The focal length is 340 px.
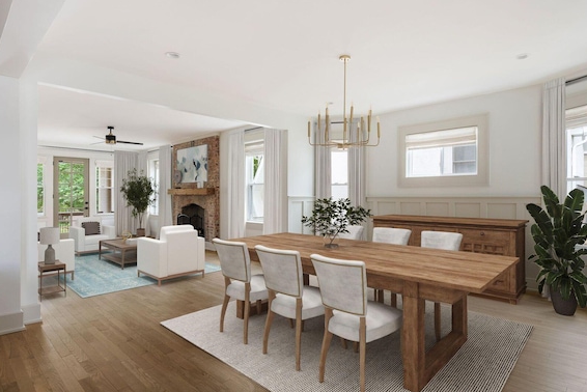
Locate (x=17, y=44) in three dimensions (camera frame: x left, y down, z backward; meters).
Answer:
(1.97, -1.09, -2.50)

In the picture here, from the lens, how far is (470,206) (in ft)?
15.7

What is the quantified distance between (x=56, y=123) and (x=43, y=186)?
3475mm

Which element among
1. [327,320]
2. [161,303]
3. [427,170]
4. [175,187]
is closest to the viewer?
[327,320]

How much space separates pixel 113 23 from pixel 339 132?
414 centimetres

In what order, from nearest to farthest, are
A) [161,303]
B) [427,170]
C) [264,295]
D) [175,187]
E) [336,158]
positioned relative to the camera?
[264,295] → [161,303] → [427,170] → [336,158] → [175,187]

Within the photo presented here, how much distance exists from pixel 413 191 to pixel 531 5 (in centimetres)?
324

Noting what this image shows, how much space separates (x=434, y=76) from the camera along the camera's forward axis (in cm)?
396

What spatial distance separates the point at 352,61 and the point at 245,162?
400 cm

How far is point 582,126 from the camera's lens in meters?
3.93

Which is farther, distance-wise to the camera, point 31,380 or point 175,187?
point 175,187

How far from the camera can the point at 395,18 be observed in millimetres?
2651

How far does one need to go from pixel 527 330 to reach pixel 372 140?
3715 millimetres

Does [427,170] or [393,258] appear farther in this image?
[427,170]

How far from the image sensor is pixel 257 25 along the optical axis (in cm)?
281

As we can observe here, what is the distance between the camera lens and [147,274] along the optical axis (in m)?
5.19

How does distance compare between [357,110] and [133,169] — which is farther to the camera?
[133,169]

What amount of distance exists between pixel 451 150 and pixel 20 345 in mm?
5525

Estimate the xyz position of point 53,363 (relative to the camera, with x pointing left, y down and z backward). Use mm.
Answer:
(1833, 1282, -2641)

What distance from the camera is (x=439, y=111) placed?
5140mm

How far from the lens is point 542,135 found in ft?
13.5

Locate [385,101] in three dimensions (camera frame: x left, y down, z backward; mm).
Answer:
(-1364, -1405, -5001)

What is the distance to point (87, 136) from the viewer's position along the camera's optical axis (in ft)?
26.0
